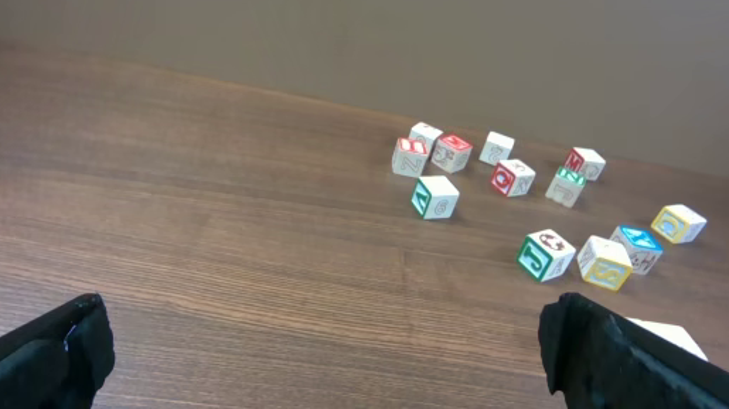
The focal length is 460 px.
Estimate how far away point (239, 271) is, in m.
0.324
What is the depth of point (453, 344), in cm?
30.5
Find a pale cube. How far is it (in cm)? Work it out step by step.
Pixel: (605, 265)
Edge pixels: (596, 285), (612, 243)
Span in pixels = sqrt((612 - 596)^2 + (285 - 243)^2) = 45 px
True span ≈ 3.9 cm
Depth = focal length * true span / span in pixels = 460 * 3.9 / 45 = 39.9 cm
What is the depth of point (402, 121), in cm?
59.9
